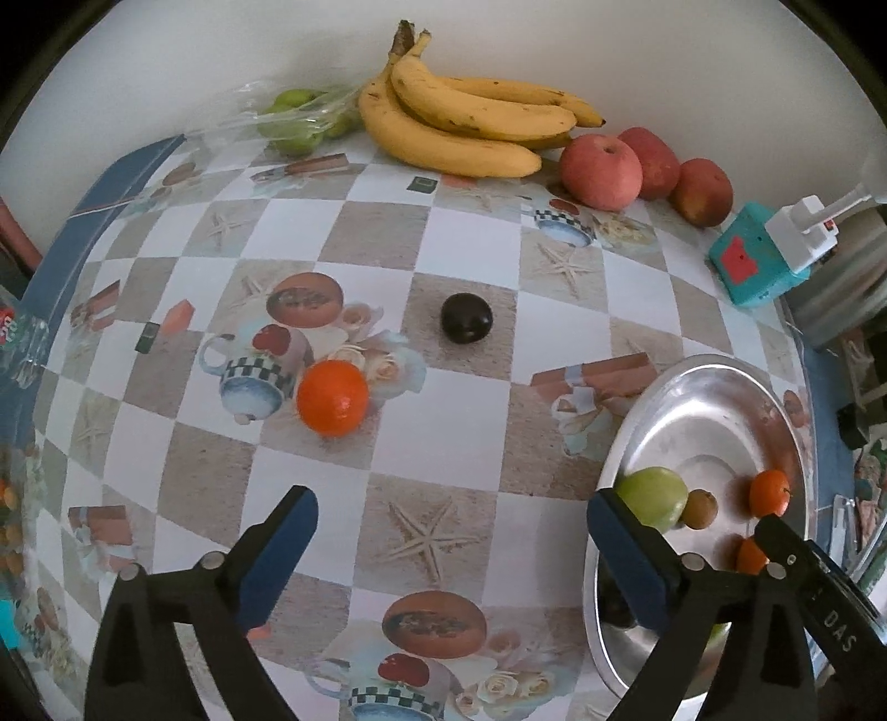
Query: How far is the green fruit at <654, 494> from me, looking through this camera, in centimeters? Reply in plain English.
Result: The green fruit at <654, 494> is at a depth of 14.1 centimeters.
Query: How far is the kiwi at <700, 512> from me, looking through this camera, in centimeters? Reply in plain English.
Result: The kiwi at <700, 512> is at a depth of 15.3 centimeters.
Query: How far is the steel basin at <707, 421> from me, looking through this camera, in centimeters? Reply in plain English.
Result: The steel basin at <707, 421> is at a depth of 19.1 centimeters.
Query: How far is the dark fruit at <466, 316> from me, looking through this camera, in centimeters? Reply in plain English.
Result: The dark fruit at <466, 316> is at a depth of 17.7 centimeters.
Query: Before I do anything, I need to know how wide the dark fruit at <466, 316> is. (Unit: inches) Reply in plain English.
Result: The dark fruit at <466, 316> is roughly 1.1 inches across.
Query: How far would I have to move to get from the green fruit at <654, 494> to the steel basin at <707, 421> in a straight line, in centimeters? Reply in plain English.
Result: The green fruit at <654, 494> and the steel basin at <707, 421> sit about 10.1 centimeters from each other.
